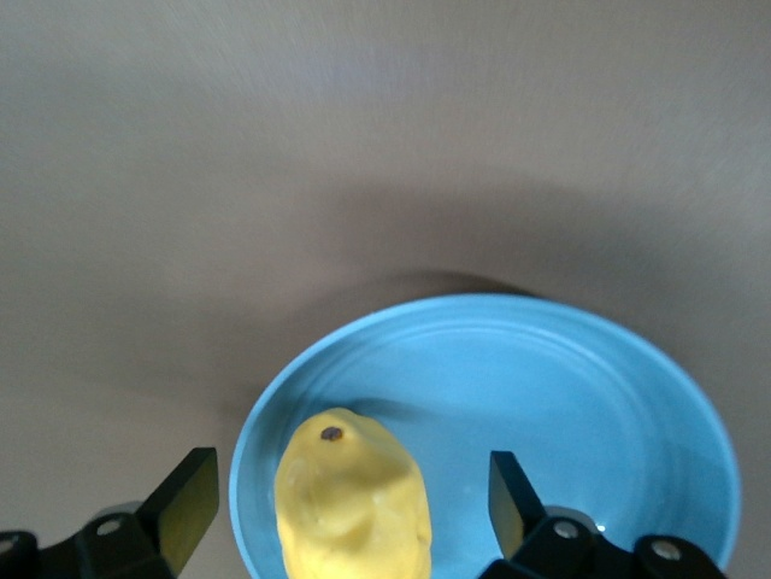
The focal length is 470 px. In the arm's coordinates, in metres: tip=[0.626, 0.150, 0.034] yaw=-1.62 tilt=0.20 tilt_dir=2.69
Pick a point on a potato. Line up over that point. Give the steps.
Potato: pixel (354, 497)
Where the gripper would land: (357, 461)
Gap right in the image ≈ 0.001 m
Gap up in the image ≈ -0.001 m
Image right, in the arm's axes = (cos(yaw), sin(yaw)) = (cos(-1.62), sin(-1.62)) = (-0.049, -0.999)
Image up, in the arm's axes = (-sin(yaw), cos(yaw)) = (0.999, -0.049)
Move = gap right × image right + gap up × image up = 0.001 × (-0.049, -0.999) + (-0.001) × (0.999, -0.049) = (-0.001, -0.001) m
New position = tip + move = (0.626, 0.150) + (-0.001, -0.001) = (0.625, 0.149) m
Length of the move = √((-0.001)² + (-0.001)²) = 0.001 m
Lined up to begin with (within 0.02 m)? 0.001 < 0.02, so yes
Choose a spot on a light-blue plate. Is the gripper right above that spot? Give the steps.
Light-blue plate: pixel (578, 398)
Where the gripper would land: (357, 461)
Gap right in the image ≈ 0.086 m
Gap up in the image ≈ 0.009 m
Image right, in the arm's axes = (cos(yaw), sin(yaw)) = (cos(-1.62), sin(-1.62)) = (-0.049, -0.999)
Image up, in the arm's axes = (-sin(yaw), cos(yaw)) = (0.999, -0.049)
Move = gap right × image right + gap up × image up = 0.086 × (-0.049, -0.999) + 0.009 × (0.999, -0.049) = (0.005, -0.086) m
New position = tip + move = (0.626, 0.150) + (0.005, -0.086) = (0.631, 0.064) m
Length of the move = √(0.005² + (-0.086)²) = 0.086 m
Lined up (within 0.02 m)? 0.086 ≥ 0.02, so no
